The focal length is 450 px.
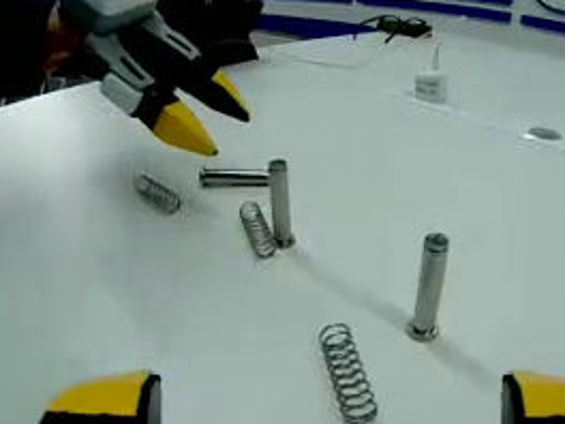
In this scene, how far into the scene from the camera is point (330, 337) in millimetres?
220

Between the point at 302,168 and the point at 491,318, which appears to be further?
the point at 302,168

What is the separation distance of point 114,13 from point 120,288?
0.190 m

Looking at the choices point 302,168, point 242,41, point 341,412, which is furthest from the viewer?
point 242,41

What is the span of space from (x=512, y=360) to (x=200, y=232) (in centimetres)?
21.7

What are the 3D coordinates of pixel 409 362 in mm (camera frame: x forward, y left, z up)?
(203, -59, -74)

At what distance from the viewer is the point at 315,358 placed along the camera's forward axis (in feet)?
0.693

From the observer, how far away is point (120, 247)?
30.3 cm

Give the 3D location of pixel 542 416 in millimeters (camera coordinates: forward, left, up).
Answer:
(80, -55, -47)

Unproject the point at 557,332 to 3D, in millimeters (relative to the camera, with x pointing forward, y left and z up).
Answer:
(203, -144, -69)

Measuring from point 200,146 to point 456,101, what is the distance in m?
0.392

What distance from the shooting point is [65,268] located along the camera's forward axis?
281mm

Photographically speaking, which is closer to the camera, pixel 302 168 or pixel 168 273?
pixel 168 273

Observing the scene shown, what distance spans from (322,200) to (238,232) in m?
0.073

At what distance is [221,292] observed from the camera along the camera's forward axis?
25.9 cm

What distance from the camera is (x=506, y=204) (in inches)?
12.74

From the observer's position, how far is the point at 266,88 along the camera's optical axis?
64.8 cm

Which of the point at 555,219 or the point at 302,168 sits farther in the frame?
the point at 302,168

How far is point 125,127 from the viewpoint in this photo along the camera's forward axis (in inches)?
20.83

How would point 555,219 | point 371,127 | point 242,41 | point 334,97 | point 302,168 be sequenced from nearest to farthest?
point 555,219 < point 302,168 < point 371,127 < point 334,97 < point 242,41

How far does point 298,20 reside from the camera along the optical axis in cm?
346.7

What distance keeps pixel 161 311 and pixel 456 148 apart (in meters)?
0.322
